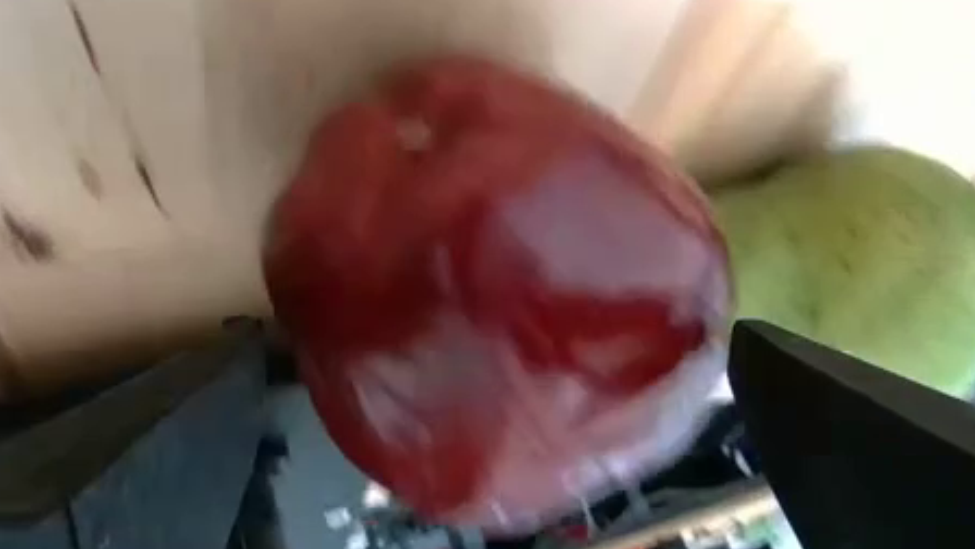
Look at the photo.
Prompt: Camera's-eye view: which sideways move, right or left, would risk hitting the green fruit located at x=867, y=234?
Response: right

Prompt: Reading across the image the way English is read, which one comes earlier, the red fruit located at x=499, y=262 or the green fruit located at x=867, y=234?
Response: the red fruit

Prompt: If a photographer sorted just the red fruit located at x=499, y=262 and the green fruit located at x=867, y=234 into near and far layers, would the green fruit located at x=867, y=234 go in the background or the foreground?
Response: the background

